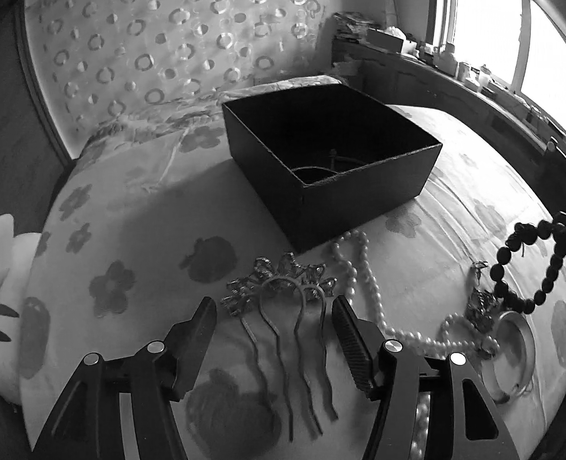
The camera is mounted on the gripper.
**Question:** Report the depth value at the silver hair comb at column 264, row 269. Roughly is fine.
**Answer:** ~5 inches.

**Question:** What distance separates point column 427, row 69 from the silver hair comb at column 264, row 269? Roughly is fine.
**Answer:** ~63 inches.

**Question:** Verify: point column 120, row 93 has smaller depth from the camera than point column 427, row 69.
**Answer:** No.

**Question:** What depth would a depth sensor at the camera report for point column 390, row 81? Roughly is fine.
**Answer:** ~51 inches.

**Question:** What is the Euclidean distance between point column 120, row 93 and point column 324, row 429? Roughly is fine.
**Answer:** ~83 inches.

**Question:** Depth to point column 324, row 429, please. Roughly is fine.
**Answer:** ~3 inches.

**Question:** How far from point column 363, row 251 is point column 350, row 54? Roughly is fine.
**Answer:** ~82 inches.

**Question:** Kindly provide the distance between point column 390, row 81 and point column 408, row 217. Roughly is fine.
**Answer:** ~66 inches.

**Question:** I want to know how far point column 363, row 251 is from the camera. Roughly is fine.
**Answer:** ~6 inches.

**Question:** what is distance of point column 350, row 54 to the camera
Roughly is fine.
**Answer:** ~60 inches.

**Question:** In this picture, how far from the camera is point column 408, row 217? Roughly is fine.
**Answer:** ~7 inches.

